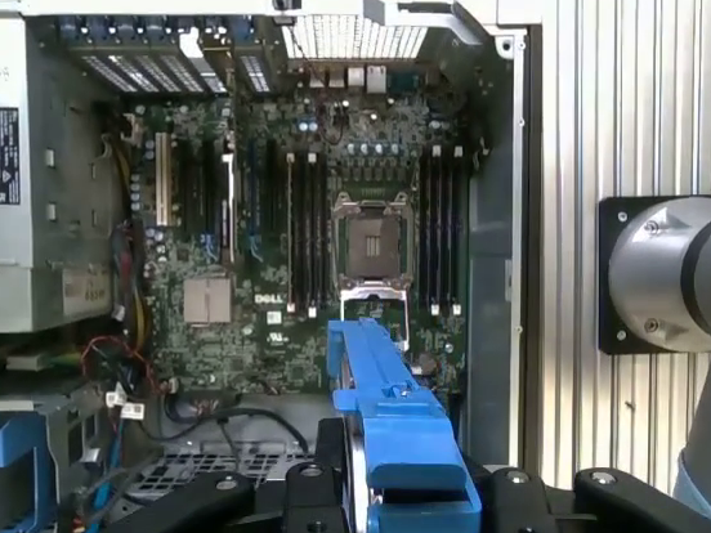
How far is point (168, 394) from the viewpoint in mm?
493

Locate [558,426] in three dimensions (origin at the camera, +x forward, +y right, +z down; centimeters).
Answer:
(53.5, 21.3, 16.9)

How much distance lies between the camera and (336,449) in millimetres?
131

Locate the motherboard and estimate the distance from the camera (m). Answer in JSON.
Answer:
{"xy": [313, 225], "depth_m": 0.489}

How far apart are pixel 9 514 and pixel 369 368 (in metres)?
0.410

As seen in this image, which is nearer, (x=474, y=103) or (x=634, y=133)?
(x=474, y=103)

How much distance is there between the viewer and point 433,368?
0.499 meters

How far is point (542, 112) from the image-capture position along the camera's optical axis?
34.9cm

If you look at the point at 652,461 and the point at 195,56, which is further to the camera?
the point at 652,461

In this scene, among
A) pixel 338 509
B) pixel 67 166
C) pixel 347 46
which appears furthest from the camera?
pixel 347 46

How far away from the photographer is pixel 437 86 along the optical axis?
0.494 metres

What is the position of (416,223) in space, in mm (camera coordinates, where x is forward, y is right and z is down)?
(496, 58, -41)

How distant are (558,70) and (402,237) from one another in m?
0.231

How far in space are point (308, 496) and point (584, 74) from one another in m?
0.537

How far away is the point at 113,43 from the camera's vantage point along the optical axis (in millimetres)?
368

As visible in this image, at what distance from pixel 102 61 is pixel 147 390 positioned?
0.288 metres

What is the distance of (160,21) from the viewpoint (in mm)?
341

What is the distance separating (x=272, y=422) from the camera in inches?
19.99
